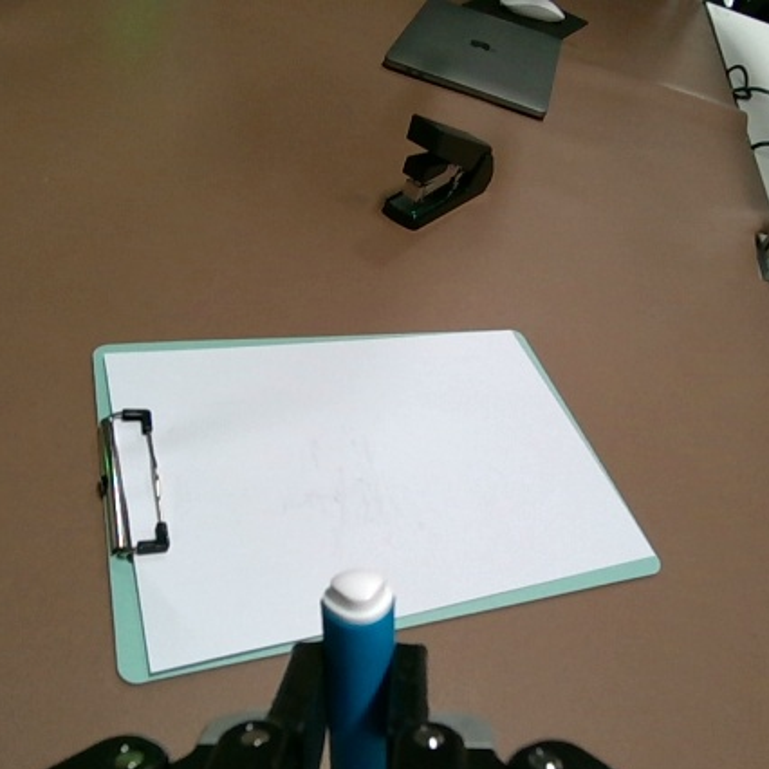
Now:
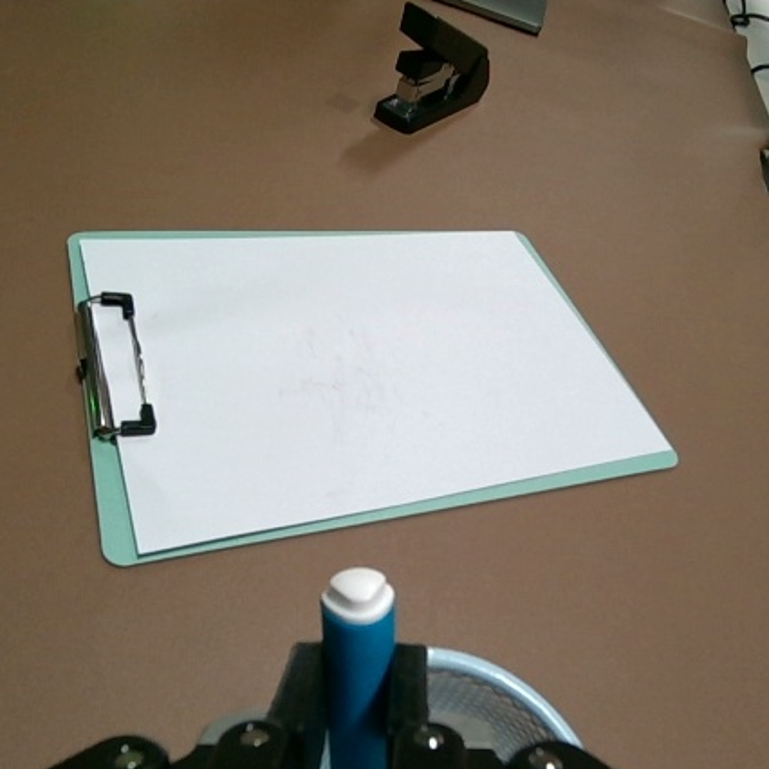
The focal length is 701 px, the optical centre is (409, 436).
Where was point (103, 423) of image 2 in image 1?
[121, 542]
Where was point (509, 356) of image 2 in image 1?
[503, 462]
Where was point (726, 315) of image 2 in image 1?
[715, 411]
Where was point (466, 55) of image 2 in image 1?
[470, 155]
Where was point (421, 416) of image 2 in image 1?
[416, 527]
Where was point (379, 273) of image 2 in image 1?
[382, 379]
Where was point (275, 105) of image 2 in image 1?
[289, 205]
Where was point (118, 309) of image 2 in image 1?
[137, 424]
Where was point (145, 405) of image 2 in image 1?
[159, 523]
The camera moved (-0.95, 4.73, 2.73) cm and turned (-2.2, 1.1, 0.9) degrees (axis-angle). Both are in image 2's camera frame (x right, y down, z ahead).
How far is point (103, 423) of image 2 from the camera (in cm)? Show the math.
Same point in image 1: (121, 542)
Lens distortion: small
Corrected for the turn = (121, 542) rotated by (2.2, -1.1, -0.9) degrees = (108, 520)
Parallax in y = 520 - 423 = 97 px
Pixels from centre = 520 - 436 = 84 px
Depth = (focal length * move down - pixels from centre * move ahead) / parallax = (701 * 4.73 - 84 * 2.73) / 97 = (3315.73 - 229.32) / 97 = 3086.41 / 97 = 31.8 cm
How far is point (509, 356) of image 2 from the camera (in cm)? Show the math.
Same point in image 1: (503, 462)
Lens distortion: small
Corrected for the turn = (503, 462) rotated by (2.2, -1.1, -0.9) degrees = (489, 434)
Parallax in y = 434 - 356 = 78 px
Pixels from centre = 434 - 436 = -2 px
Depth = (focal length * move down - pixels from centre * move ahead) / parallax = (701 * 4.73 - (-2) * 2.73) / 78 = (3315.73 - (-5.46)) / 78 = 3321.19 / 78 = 42.6 cm
